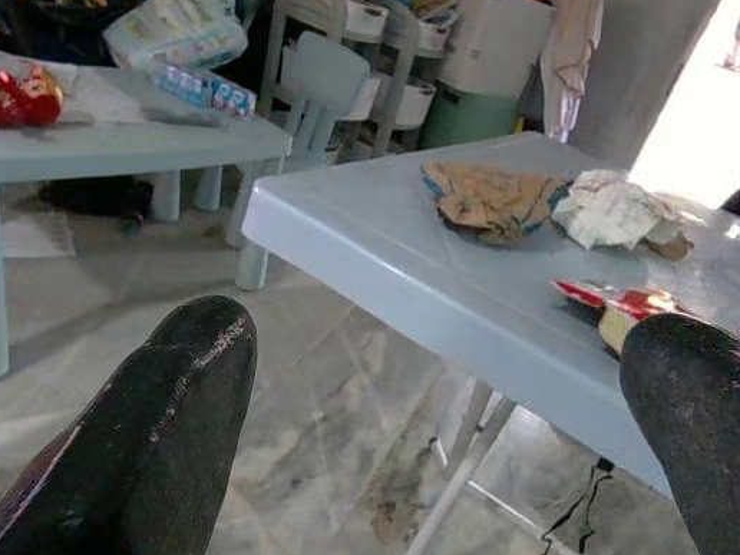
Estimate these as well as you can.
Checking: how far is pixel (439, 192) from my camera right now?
502 mm
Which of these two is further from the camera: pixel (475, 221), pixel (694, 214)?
pixel (694, 214)
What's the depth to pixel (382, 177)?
550 mm
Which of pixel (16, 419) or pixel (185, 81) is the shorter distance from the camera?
pixel (16, 419)
